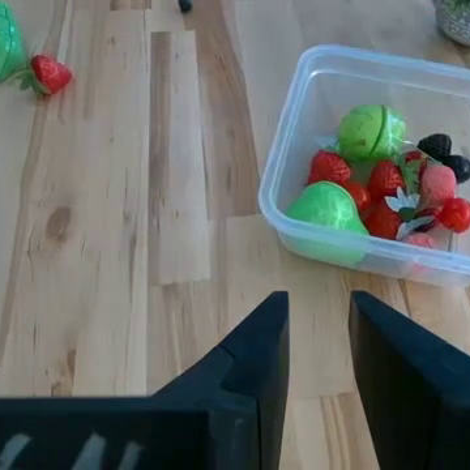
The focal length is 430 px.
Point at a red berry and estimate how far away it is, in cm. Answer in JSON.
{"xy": [454, 216], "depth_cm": 31.1}
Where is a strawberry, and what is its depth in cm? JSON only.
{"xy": [330, 167], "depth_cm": 32.1}
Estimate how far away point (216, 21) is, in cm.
42.4
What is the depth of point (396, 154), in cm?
32.8
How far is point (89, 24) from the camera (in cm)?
40.8
